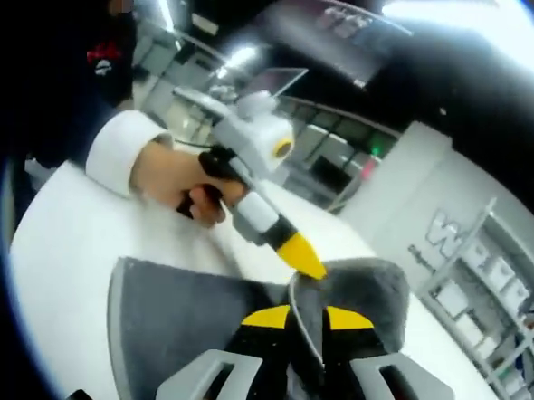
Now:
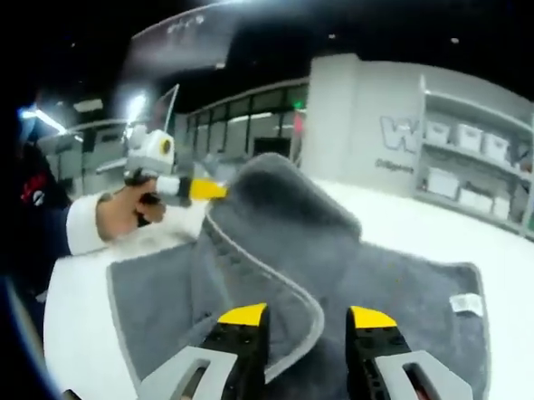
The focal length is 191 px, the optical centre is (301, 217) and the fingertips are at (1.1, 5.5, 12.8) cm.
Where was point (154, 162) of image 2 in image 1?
[254, 157]
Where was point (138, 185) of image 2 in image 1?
[215, 176]
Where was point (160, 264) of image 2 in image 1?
[192, 293]
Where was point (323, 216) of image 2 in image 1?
[389, 336]
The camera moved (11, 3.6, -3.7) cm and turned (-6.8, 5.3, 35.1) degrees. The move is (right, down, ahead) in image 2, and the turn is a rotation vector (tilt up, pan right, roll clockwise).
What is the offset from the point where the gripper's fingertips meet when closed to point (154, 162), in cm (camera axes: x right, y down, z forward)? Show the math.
Same point in image 1: (254, 157)
Lens distortion: too large to triangulate
Depth ≈ 20.1 cm
Right of the camera ≈ -20.7 cm
Down from the camera ≈ -7.8 cm
Offset = (right, down, depth) - fingertips = (-20.7, -7.8, 20.1) - (1.1, 5.5, 12.8) = (-21.8, -13.3, 7.3) cm
Between the fingers? no
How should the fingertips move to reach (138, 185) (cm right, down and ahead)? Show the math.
Same point in image 1: (215, 176)
Lens distortion: too large to triangulate
Depth ≈ 18.4 cm
Right of the camera ≈ -21.8 cm
Down from the camera ≈ -4.3 cm
Offset = (right, down, depth) - fingertips = (-21.8, -4.3, 18.4) - (1.1, 5.5, 12.8) = (-22.9, -9.8, 5.6) cm
Between the fingers? no
